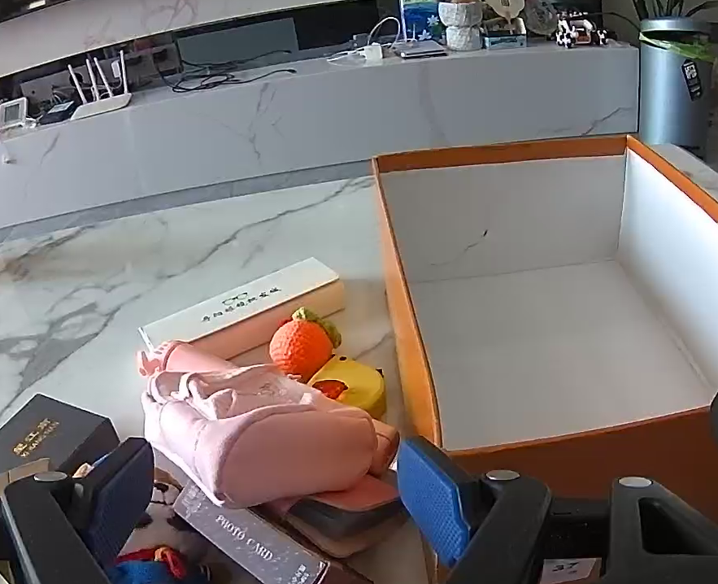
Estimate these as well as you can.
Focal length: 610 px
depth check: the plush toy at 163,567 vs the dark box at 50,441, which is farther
dark box
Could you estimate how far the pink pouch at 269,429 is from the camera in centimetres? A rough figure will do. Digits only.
25
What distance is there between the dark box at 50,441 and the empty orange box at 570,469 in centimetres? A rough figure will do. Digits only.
30
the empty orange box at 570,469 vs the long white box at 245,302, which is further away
long white box
